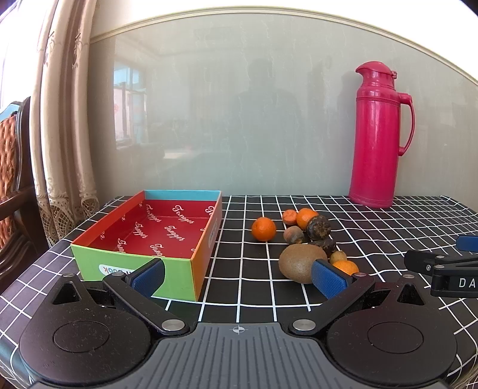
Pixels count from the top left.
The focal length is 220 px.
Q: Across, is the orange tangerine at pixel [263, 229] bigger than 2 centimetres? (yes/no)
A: Yes
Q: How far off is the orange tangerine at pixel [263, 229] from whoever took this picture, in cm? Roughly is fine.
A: 35 centimetres
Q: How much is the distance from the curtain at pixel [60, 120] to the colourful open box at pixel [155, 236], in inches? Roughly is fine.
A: 19 inches
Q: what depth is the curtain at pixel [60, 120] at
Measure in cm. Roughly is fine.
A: 45 centimetres
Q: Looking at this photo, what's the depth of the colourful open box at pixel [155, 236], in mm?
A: 368 millimetres
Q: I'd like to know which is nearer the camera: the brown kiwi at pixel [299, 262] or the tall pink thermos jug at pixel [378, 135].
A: The brown kiwi
